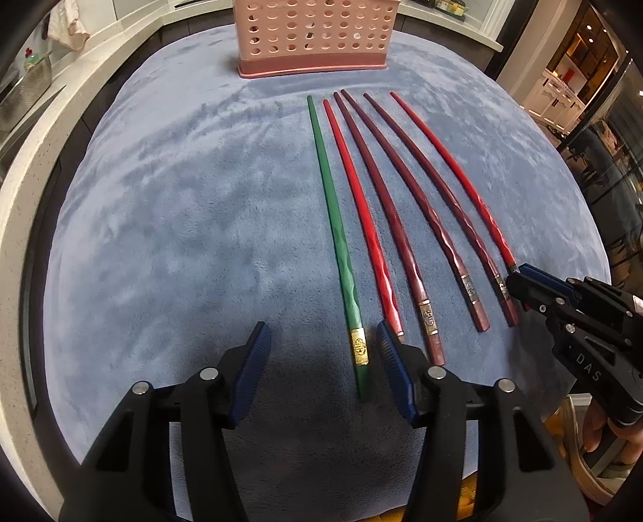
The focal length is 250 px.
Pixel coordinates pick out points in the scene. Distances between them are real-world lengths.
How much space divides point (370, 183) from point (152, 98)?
276mm

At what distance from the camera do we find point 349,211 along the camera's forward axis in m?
0.154

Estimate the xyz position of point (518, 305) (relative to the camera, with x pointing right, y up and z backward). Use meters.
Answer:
(0.148, -0.034, -0.140)

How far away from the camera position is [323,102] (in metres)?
0.194

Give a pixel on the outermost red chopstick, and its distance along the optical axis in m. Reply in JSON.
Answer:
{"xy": [461, 175], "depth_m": 0.175}

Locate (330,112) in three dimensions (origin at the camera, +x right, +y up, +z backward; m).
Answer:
(0.007, 0.129, -0.187)

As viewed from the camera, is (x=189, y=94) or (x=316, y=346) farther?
(x=189, y=94)

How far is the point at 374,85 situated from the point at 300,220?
0.193 metres

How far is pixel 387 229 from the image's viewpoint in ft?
0.499

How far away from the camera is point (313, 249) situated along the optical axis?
0.465 feet

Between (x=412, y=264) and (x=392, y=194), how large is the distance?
0.053 metres

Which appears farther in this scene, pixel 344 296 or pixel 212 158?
pixel 212 158

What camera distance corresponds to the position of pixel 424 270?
14.4 centimetres

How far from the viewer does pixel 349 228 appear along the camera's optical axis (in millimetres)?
150

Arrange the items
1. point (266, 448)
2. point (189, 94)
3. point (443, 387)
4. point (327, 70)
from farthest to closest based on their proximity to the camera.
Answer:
point (327, 70)
point (189, 94)
point (266, 448)
point (443, 387)

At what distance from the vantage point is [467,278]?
0.463ft

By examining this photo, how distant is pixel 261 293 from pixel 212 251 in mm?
38

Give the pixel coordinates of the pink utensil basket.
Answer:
(313, 37)

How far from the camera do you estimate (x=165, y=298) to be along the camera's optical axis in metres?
0.121
